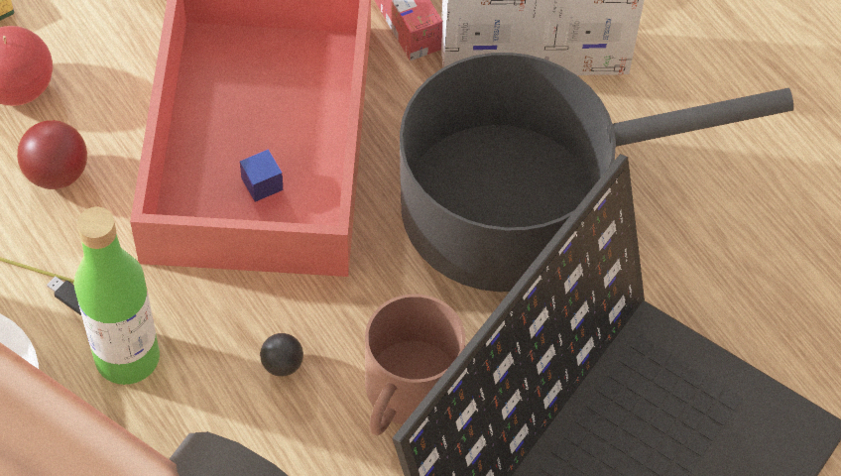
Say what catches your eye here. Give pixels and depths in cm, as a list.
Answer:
- ball [282,354]: 165.6 cm

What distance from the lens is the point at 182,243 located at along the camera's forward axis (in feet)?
5.610

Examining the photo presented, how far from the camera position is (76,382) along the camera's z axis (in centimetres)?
167.9

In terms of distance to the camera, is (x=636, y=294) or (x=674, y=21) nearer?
(x=636, y=294)

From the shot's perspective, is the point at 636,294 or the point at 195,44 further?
the point at 195,44

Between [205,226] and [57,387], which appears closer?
[57,387]

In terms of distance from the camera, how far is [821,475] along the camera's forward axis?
5.407 ft

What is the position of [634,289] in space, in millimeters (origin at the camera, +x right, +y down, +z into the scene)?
(197, 47, 1694)

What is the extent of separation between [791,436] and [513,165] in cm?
38.4

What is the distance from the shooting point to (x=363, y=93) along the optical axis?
1.826 m

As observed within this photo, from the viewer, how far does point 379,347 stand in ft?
5.531

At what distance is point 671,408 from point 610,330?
0.090m

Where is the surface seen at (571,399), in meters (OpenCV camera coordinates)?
(0.138, 0.147, 1.669)

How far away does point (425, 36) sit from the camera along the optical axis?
6.092ft

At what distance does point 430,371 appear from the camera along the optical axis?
5.541 feet

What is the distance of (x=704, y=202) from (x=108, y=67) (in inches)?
24.24

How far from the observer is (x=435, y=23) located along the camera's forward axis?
184.7cm

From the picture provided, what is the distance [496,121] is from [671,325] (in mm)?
281
